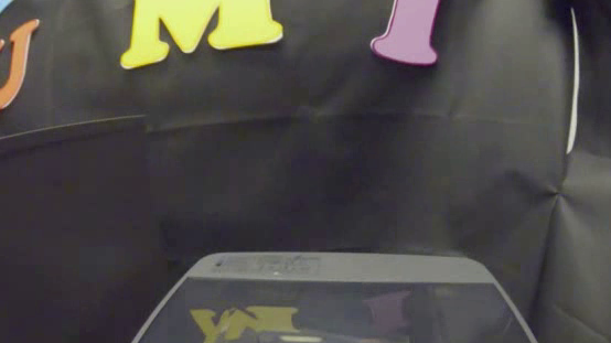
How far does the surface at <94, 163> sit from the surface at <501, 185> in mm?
Roughly 706 millimetres
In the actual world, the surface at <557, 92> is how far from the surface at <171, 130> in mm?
Roughly 815 millimetres
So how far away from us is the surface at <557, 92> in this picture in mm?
Roughly 596 millimetres
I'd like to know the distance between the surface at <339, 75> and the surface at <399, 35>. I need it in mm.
Roughly 164 millimetres
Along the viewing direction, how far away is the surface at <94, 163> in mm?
Roughly 334 millimetres
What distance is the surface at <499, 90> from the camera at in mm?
Roughly 649 millimetres
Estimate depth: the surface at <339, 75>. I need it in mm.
Roughly 711 millimetres
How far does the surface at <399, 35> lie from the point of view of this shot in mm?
Roughly 684 millimetres
